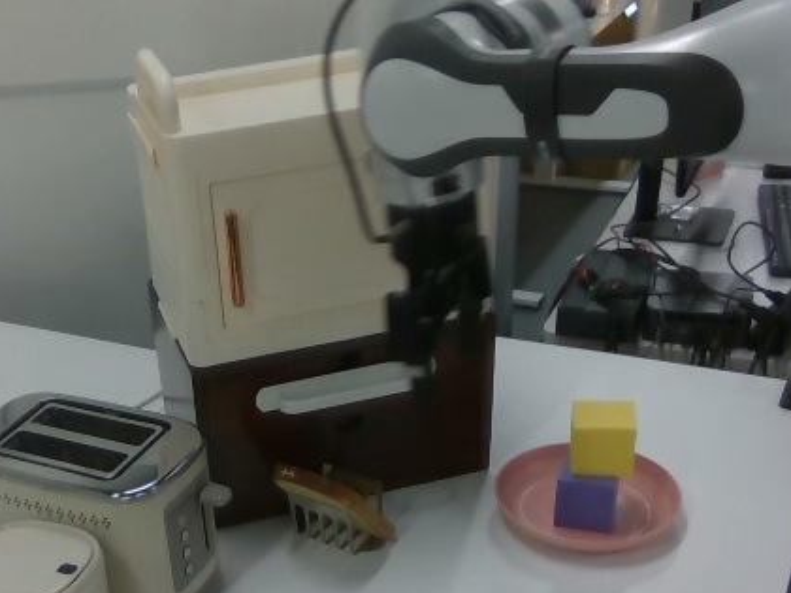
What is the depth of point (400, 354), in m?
0.95
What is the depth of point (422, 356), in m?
0.95
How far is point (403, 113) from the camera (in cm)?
75.6
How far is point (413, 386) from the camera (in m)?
0.98
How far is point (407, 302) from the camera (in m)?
0.93
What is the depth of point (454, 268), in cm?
97.3
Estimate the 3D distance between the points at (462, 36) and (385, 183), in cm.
18.1
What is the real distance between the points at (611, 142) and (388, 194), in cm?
25.6
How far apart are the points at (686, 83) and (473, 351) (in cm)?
42.0
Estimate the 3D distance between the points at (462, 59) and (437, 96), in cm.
2.7
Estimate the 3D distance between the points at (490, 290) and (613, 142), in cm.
35.1
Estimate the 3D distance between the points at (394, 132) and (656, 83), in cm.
17.6
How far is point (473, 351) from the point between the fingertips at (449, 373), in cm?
4.4
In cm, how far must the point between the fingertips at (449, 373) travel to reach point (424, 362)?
6.4
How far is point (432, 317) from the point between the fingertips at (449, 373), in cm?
7.0
